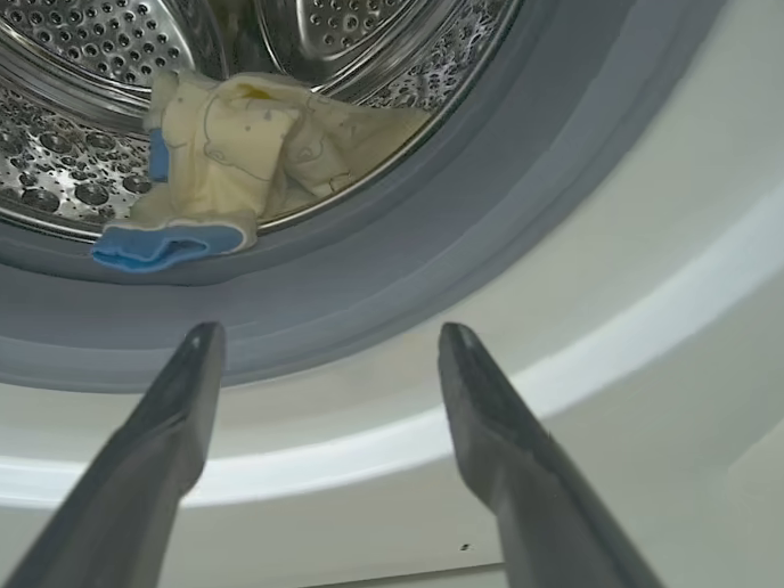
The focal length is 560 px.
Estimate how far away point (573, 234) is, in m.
0.21
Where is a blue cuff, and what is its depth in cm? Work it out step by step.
Position in the image: (135, 251)
Edge pixels: (92, 248), (239, 248)
Apparent span = 239 - 92 = 147 px
Actual span ~ 6.6 cm
Depth = focal length * actual span / apparent span = 560 * 6.6 / 147 = 25.1 cm
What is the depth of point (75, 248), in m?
0.26
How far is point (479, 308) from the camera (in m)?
0.23
